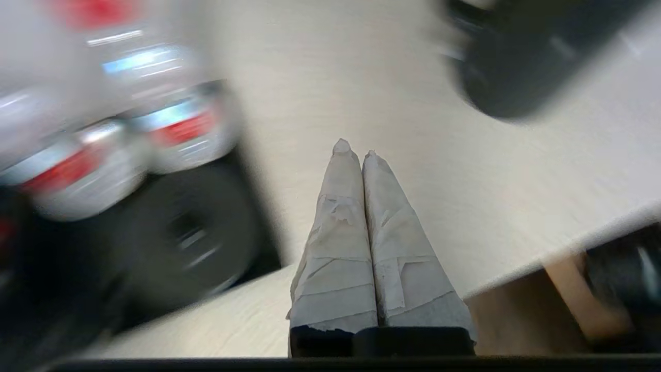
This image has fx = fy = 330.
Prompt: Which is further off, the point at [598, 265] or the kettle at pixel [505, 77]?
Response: point at [598, 265]

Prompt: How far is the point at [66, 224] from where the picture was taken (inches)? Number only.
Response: 12.9

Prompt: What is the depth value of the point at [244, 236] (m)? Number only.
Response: 0.319

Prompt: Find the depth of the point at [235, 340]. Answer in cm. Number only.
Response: 31.1

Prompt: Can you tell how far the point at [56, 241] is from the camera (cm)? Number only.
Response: 32.2

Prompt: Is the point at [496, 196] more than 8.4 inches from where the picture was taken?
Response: yes

